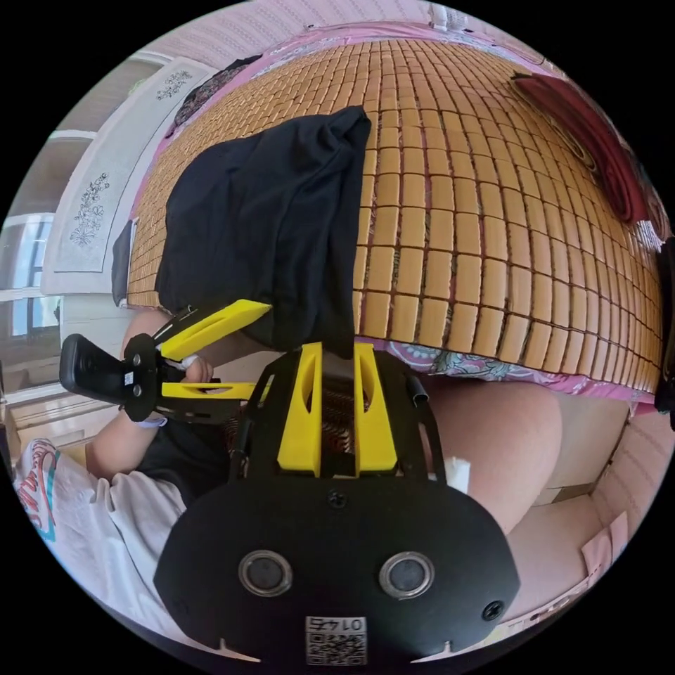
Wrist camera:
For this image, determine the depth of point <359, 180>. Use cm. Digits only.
16.3
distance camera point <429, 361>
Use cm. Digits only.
19.7
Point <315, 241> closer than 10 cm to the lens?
no
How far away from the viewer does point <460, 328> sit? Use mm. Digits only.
154
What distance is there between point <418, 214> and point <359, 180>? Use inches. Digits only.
2.9
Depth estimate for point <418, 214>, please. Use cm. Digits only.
15.3
